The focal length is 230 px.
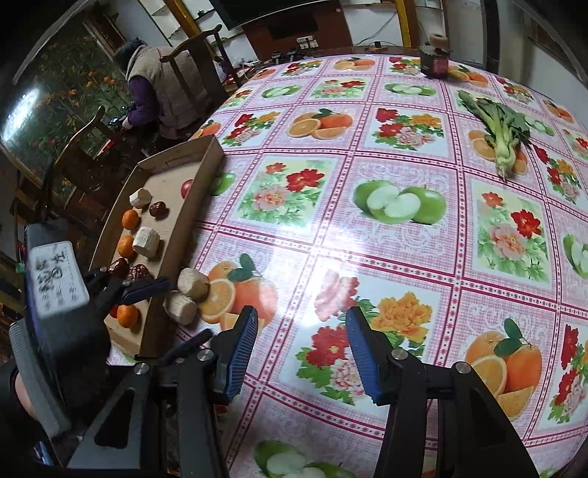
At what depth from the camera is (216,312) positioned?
20.0 cm

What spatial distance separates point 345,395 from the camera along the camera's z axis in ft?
0.448

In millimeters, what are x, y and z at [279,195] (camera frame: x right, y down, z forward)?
(-22, -61, 237)

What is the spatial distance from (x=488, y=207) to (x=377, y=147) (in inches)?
5.41

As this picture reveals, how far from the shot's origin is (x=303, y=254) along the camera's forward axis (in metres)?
0.197

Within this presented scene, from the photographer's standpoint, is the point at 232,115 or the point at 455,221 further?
the point at 232,115

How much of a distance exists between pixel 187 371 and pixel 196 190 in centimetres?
24.0

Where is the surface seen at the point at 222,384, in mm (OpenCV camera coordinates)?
(-27, 46, 66)

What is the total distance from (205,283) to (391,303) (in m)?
0.171

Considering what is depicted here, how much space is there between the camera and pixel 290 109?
0.316 m

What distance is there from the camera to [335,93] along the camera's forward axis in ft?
1.004

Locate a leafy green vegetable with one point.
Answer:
(504,132)

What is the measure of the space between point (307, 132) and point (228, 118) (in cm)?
19.9

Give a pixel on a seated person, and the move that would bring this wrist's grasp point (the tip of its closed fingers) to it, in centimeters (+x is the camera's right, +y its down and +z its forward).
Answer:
(158, 88), offset (-75.7, -91.2, 65.9)

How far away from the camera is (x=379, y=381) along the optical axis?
6.8 centimetres

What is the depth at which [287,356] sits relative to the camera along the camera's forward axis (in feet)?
0.533

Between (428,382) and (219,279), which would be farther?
(219,279)

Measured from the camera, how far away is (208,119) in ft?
1.285

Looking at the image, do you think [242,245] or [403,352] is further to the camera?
[242,245]

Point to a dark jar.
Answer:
[436, 59]

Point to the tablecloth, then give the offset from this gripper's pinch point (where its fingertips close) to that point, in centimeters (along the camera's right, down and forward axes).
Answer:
(368,235), offset (5.6, -5.1, 5.5)
